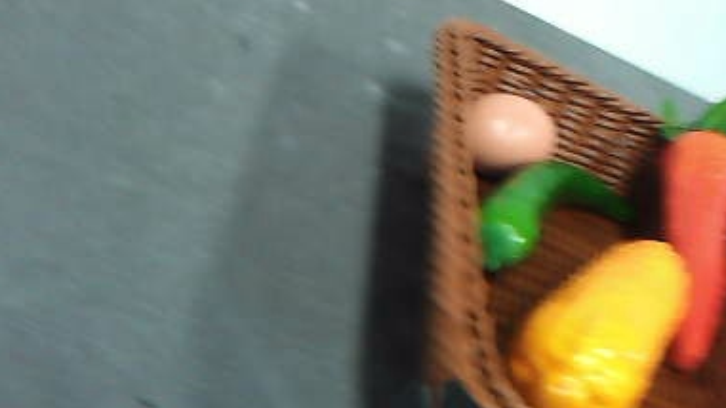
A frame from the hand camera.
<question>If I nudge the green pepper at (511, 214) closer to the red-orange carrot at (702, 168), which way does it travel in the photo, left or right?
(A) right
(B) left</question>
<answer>A</answer>
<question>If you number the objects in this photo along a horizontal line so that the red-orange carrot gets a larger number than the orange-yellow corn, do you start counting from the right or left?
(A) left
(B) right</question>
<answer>A</answer>
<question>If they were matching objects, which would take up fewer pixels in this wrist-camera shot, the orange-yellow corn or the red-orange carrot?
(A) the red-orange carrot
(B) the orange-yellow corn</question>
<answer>A</answer>
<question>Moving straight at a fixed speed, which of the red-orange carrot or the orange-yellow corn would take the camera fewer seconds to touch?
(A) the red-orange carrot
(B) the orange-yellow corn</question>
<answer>B</answer>
